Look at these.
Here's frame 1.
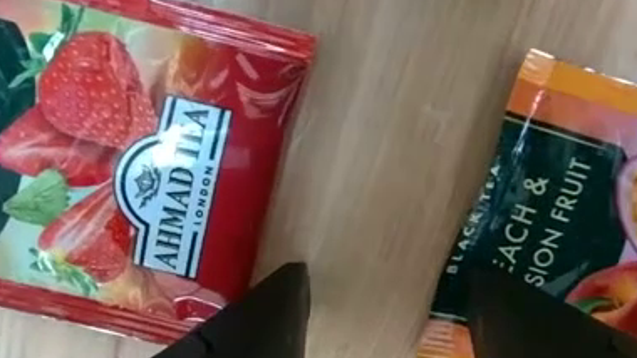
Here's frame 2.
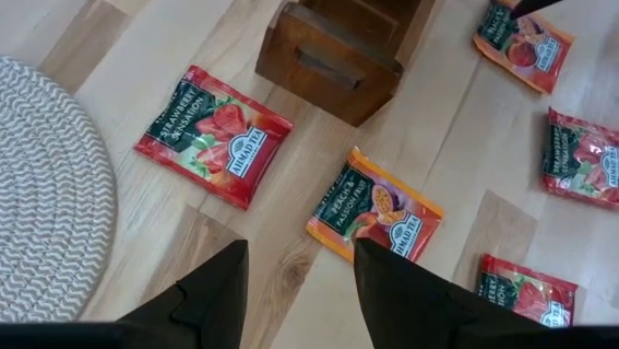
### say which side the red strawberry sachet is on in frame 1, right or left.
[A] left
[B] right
[A] left

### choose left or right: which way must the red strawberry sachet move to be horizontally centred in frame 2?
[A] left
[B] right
[B] right

